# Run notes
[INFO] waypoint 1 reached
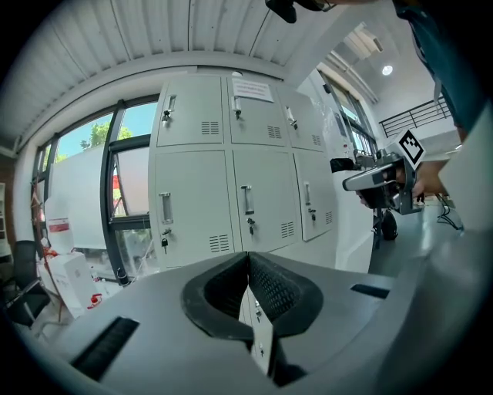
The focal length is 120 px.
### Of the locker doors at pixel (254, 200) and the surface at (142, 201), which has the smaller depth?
The locker doors at pixel (254, 200).

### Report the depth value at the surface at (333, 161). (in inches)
Its depth is about 25.3 in.

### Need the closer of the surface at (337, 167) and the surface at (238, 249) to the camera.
The surface at (238, 249) sits closer.

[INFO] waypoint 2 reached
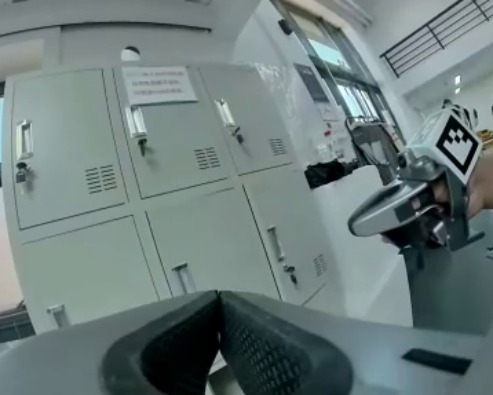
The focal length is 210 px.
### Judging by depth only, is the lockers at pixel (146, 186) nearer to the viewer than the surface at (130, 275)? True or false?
False.

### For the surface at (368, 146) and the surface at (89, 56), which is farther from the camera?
The surface at (368, 146) is farther.

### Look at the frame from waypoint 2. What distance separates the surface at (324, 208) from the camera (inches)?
It's about 32.7 in away.

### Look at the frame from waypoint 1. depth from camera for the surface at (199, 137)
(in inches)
Close to 16.2 in.

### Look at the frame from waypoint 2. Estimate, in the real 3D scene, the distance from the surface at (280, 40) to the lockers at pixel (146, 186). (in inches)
About 93.1 in.

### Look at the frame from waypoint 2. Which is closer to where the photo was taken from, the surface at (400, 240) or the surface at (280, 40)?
The surface at (400, 240) is closer to the camera.

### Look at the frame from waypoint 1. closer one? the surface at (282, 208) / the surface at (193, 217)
The surface at (193, 217) is nearer the lens.

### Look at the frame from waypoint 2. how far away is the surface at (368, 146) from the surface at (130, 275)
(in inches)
97.5 in or so.

